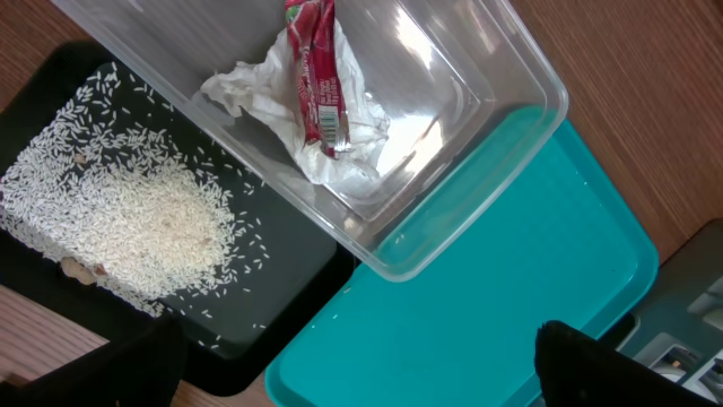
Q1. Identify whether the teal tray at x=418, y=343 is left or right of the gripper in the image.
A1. right

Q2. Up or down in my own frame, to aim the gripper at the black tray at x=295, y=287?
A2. down

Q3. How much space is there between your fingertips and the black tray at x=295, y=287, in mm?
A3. 278 mm

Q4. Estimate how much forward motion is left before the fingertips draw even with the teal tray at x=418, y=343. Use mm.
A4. 231 mm

